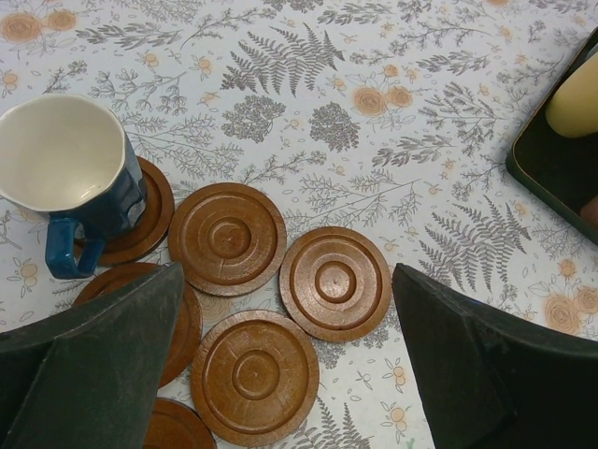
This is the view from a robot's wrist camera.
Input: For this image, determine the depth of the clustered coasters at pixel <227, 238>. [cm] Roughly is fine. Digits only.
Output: 34
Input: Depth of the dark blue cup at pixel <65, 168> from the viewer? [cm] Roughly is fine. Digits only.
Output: 27
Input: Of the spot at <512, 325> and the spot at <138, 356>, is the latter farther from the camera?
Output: yes
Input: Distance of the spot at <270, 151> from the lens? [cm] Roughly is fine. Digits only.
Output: 39
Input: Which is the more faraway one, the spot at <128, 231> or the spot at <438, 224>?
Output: spot at <438, 224>
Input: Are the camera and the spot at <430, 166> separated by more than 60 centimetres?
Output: no
